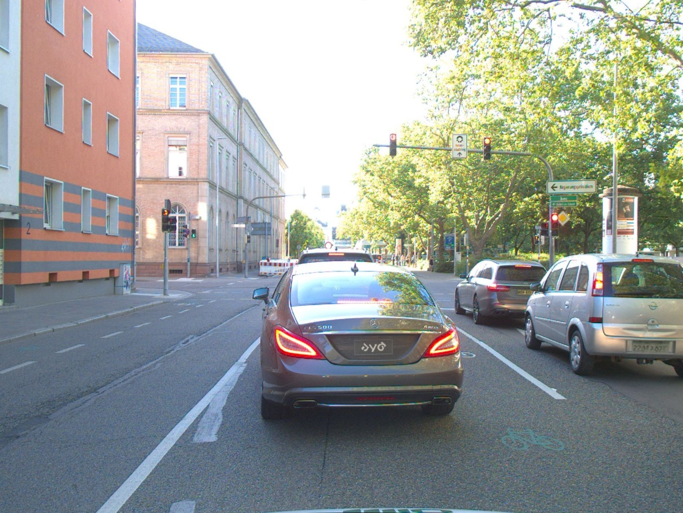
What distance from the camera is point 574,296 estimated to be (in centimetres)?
971

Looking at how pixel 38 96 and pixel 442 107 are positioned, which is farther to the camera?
pixel 442 107

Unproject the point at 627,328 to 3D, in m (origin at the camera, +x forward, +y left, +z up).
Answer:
(8.86, -3.72, -0.89)

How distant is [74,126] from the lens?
2147cm

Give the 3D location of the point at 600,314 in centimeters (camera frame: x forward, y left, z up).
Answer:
(891, -338, -72)

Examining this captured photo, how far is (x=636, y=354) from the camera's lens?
8796mm

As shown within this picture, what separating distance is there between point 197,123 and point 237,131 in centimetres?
1213

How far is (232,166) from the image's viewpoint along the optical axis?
177 feet

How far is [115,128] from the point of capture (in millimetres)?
25671

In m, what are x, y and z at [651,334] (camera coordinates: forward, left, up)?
(8.85, -4.03, -0.96)

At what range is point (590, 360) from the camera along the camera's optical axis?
9105mm

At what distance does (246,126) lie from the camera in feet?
196

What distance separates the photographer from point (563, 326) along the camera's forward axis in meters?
10.1

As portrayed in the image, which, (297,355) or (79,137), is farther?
(79,137)

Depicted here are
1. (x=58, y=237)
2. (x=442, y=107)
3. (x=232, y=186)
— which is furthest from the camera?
(x=232, y=186)

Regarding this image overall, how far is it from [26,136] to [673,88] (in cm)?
1731

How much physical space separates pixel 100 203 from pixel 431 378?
2034cm

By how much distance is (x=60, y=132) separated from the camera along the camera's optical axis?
20.4 meters

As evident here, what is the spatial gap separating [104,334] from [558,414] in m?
10.0

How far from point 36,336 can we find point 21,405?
6.79 meters

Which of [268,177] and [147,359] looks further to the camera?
[268,177]

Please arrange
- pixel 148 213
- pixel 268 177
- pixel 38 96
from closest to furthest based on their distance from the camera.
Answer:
pixel 38 96, pixel 148 213, pixel 268 177

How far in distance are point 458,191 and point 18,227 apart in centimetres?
4071
